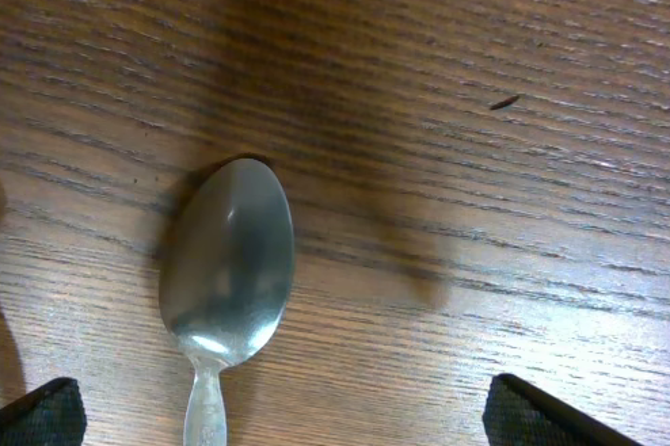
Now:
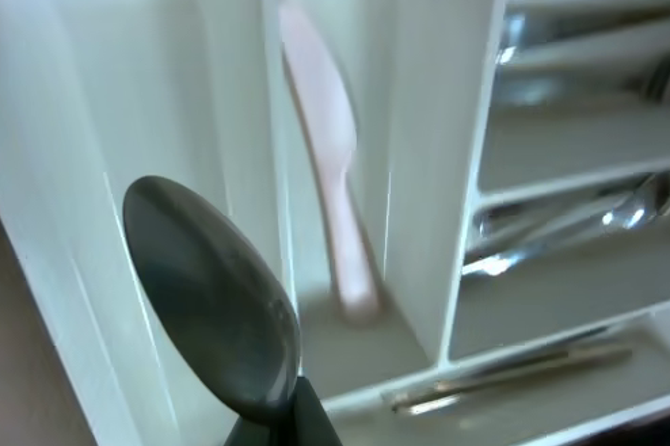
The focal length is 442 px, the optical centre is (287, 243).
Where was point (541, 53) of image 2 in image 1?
out of view
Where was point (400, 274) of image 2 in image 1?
out of view
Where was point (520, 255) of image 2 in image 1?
out of view
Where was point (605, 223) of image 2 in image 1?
out of view
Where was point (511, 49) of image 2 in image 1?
out of view
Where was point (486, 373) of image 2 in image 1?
out of view
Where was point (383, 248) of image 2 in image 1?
out of view
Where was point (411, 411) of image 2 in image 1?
out of view
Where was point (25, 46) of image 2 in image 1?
out of view
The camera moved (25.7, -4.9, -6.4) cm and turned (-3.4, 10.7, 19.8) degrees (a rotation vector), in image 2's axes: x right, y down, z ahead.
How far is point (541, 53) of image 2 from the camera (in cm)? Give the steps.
In image 1: out of view, so can't triangulate
Estimated depth ≈ 21.5 cm
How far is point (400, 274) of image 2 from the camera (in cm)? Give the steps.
In image 1: out of view, so can't triangulate
Estimated depth ≈ 23.7 cm
